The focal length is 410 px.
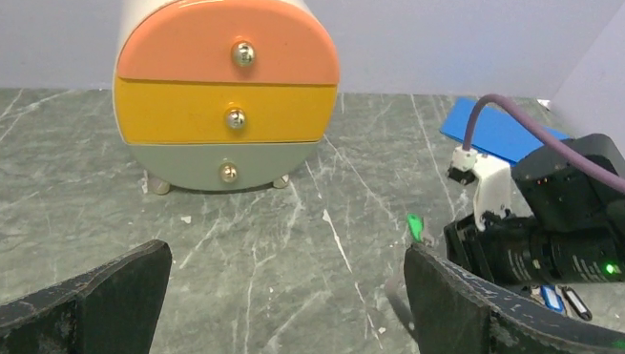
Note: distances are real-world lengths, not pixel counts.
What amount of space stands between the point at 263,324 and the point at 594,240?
30.3 centimetres

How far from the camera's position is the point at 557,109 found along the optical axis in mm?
954

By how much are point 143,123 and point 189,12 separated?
0.407ft

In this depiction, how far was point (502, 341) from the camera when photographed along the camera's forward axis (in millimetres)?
76

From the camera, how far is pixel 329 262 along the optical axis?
0.49 m

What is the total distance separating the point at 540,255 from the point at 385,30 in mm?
478

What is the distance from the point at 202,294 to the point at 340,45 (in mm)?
470

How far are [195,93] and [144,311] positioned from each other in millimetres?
314

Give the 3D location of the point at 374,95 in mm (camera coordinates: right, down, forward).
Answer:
(116, -152, 791)

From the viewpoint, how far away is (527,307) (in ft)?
0.29

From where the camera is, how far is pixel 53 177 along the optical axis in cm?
48.9

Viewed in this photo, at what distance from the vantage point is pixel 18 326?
71mm

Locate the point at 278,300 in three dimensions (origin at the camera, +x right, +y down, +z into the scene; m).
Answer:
(-0.037, 0.134, 0.440)

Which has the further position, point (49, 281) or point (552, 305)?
point (552, 305)

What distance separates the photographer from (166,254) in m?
0.15

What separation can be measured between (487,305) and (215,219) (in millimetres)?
441

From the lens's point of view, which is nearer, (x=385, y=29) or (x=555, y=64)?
(x=385, y=29)

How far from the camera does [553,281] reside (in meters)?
0.35

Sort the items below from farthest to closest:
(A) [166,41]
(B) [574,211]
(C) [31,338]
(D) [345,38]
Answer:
(D) [345,38]
(A) [166,41]
(B) [574,211]
(C) [31,338]

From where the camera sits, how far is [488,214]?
0.40 metres

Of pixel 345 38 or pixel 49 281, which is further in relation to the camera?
pixel 345 38

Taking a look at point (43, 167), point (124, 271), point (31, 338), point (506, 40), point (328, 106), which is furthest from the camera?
point (506, 40)

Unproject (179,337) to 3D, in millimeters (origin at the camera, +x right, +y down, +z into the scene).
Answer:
(-129, 156, 388)
